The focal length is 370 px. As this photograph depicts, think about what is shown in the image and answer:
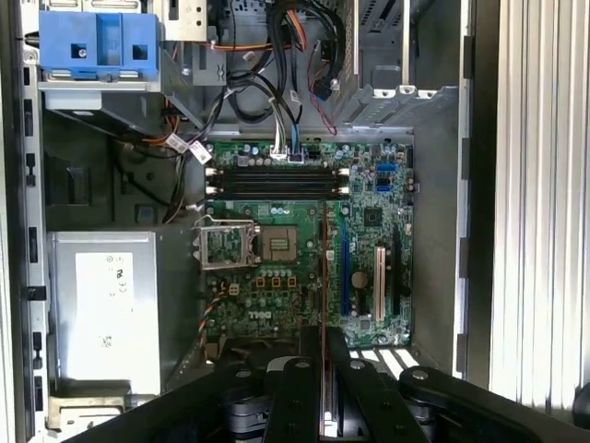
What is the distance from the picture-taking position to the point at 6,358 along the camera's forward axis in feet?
0.856

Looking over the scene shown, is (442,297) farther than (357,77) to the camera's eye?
Yes

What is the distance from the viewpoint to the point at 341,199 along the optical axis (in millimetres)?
415

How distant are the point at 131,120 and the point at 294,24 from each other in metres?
0.187

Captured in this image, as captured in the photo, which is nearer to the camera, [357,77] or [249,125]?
[357,77]

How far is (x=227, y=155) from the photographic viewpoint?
417 mm

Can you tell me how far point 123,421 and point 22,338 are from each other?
9.62 inches

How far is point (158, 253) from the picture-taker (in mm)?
286

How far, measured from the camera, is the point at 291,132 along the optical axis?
402 mm

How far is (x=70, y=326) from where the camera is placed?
279 mm

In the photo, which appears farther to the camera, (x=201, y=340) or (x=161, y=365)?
(x=201, y=340)

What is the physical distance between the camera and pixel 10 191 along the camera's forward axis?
0.856 feet

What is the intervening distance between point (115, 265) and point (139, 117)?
14.9cm

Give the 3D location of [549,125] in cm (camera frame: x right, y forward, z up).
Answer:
(31.5, 44.6, 12.3)

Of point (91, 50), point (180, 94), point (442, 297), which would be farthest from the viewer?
point (442, 297)

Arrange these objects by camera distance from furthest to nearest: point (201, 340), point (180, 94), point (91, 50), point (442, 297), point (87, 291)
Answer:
point (201, 340), point (442, 297), point (180, 94), point (87, 291), point (91, 50)

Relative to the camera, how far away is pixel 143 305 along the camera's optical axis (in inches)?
11.08

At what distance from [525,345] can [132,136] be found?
20.82 inches

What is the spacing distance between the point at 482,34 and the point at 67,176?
330mm

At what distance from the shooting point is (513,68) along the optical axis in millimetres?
439

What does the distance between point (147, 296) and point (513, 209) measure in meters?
0.427

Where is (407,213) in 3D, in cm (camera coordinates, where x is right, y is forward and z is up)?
(13.1, 43.0, 1.4)

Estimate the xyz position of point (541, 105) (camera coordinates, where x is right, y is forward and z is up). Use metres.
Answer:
(0.303, 0.444, 0.147)
